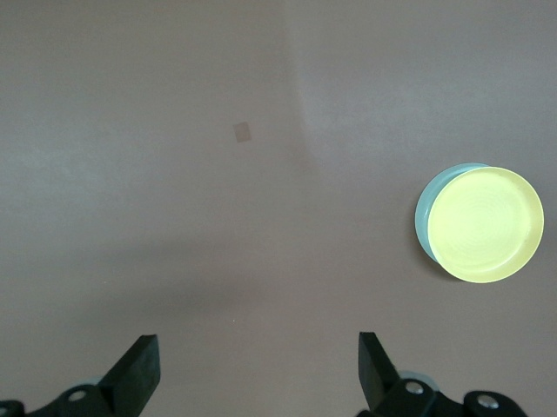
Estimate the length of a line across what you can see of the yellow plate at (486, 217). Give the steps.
Physical size ≈ 18.0 cm
Opposite edges: (486, 167), (486, 281)
Apparent size = 281 - 167 = 114 px
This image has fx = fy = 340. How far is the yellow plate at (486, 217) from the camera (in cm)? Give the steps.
Distance from the camera = focal length * physical size / apparent size = 340 * 18.0 / 114 = 53.7 cm
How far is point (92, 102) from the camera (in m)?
0.541
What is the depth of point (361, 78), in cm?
53.7
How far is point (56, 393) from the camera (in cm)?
60.0
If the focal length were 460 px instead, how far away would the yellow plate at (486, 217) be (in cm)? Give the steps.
Distance from the camera = focal length * physical size / apparent size = 460 * 18.0 / 114 = 72.6 cm
